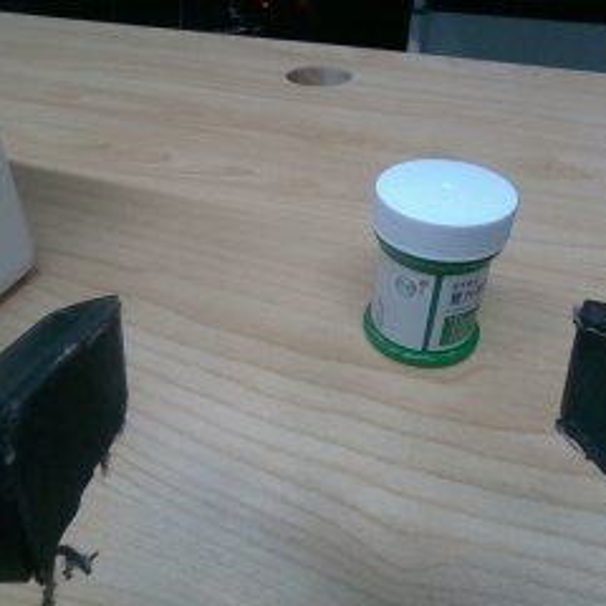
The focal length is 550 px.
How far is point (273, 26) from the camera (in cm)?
173.0
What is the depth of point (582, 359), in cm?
8.7
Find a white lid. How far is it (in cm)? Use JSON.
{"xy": [445, 200], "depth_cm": 15.3}
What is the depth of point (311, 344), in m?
0.19
